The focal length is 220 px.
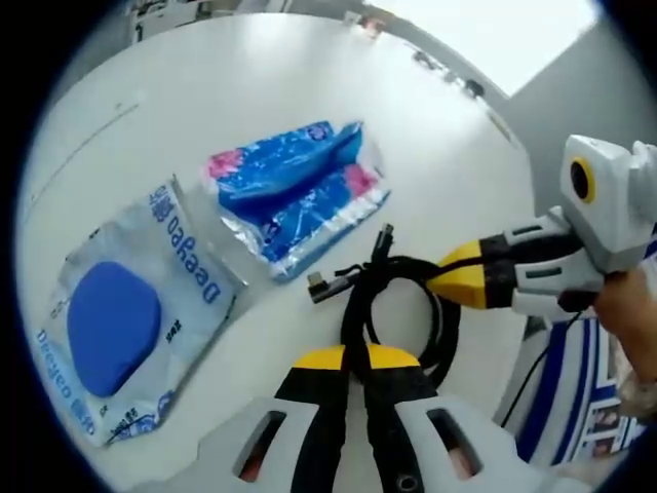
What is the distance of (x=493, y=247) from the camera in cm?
13.5

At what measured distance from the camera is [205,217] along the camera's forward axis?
0.400ft

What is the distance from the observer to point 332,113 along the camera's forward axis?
220 mm

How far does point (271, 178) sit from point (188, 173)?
0.080 meters

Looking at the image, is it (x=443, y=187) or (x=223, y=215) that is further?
(x=443, y=187)

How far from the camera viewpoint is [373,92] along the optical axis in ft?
0.936

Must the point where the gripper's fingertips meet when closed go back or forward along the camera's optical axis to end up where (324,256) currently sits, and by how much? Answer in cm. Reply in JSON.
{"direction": "forward", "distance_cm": 3.0}

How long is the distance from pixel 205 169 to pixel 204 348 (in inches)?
4.78

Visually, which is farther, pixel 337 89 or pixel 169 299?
pixel 337 89

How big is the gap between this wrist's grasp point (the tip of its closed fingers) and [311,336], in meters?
0.023

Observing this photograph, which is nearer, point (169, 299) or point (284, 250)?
point (169, 299)

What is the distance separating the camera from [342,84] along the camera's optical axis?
262 mm

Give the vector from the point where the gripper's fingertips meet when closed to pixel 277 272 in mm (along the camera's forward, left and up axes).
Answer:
(6, 42, 38)

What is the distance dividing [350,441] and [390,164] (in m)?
0.259

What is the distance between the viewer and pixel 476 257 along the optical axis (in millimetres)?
136

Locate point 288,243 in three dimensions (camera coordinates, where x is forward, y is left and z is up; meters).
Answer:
(0.141, 0.040, 0.006)

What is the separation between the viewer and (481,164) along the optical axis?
35.7cm

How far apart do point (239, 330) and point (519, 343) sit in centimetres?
34.3

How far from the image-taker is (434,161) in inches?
10.56

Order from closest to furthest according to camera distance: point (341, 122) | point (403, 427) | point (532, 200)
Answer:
point (403, 427)
point (341, 122)
point (532, 200)

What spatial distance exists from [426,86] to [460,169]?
35.6 cm

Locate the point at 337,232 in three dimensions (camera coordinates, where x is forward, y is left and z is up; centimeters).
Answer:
(16.0, 0.9, 1.5)

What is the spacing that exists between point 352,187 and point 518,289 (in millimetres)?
149

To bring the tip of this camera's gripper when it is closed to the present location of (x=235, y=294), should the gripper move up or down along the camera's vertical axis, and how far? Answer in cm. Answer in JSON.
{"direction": "up", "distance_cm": 2.8}

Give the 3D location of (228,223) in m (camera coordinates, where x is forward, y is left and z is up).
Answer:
(0.104, 0.065, 0.016)

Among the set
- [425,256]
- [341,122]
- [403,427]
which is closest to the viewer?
[403,427]

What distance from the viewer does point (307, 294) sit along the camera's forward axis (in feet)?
0.461
